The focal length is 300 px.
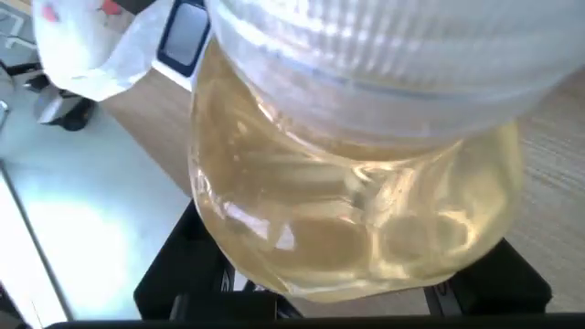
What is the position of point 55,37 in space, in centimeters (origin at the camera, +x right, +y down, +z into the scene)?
(-38.1, -20.3, 47.6)

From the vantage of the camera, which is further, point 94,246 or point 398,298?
point 94,246

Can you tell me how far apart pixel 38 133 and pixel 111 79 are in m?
2.415

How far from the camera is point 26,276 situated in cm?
183.3

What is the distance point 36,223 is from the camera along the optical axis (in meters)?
2.000

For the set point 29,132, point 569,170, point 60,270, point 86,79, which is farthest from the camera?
point 29,132

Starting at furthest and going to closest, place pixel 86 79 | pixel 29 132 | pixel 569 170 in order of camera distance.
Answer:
pixel 29 132
pixel 86 79
pixel 569 170

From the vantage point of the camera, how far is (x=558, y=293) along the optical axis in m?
0.208

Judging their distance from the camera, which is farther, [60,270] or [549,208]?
[60,270]

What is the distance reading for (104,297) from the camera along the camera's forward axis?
1.588 metres

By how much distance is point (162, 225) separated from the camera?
148.3 centimetres

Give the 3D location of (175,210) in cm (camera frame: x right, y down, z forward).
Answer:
(-56.9, 23.0, 145.4)

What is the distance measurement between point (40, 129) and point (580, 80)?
2935 mm

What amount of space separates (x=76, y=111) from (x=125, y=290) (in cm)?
108.8

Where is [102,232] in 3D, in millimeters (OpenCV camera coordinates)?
(-1075, 394, 1684)

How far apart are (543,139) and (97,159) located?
84.27 inches

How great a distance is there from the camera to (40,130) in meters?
2.236

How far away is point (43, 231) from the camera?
194.4 centimetres

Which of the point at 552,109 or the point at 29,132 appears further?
the point at 29,132

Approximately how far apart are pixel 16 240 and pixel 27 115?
104.1 cm

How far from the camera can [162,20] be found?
1.393ft

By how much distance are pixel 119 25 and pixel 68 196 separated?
1823mm

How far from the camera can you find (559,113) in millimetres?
228
